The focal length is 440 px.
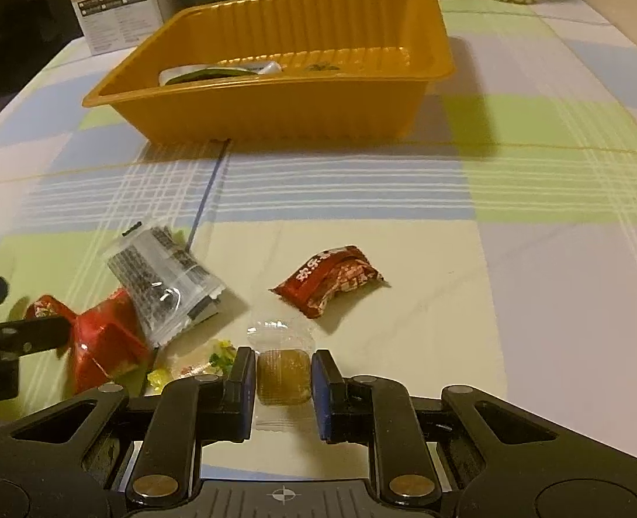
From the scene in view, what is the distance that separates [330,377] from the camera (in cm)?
10.4

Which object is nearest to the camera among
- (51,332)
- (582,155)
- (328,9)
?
(51,332)

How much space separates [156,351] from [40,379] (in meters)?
0.080

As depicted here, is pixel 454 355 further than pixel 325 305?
No

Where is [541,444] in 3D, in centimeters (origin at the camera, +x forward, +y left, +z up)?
(6.4, -3.9, -3.2)

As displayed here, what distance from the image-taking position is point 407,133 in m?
0.297

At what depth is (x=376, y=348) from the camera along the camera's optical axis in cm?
20.0

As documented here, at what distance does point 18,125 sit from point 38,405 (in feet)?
1.319

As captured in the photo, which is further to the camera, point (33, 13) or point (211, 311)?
point (33, 13)

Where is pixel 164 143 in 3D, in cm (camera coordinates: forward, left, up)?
(34.1, 12.8, 9.7)

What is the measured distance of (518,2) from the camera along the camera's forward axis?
47.0 cm

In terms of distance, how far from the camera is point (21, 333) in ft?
0.569

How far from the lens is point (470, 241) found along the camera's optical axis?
9.20 inches

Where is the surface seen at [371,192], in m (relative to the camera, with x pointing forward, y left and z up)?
(0.269, -0.033, 0.041)

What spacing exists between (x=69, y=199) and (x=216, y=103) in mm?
148

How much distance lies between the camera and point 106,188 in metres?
0.314

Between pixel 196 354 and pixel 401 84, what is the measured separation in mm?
193

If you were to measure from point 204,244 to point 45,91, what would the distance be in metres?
0.437

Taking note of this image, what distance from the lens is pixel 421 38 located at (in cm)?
32.6

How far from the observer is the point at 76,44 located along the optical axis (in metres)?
0.603

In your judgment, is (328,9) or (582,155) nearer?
(582,155)

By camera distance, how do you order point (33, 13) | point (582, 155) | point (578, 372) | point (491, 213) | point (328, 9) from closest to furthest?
point (578, 372), point (491, 213), point (582, 155), point (328, 9), point (33, 13)

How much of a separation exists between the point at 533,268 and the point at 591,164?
0.378 feet
